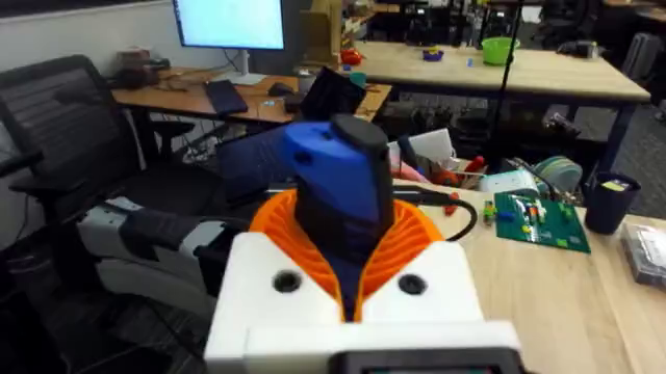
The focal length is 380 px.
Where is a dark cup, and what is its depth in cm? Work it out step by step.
Pixel: (610, 203)
Edge pixels: (594, 230), (622, 175)
Span in pixels = √((622 - 594)² + (230 - 175)²) = 62 px
Real span ≈ 12.1 cm
Distance from the camera = focal length · real span / span in pixels = 380 · 12.1 / 62 = 74.2 cm
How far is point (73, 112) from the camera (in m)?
1.640
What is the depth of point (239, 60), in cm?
212.1
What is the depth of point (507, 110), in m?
2.547
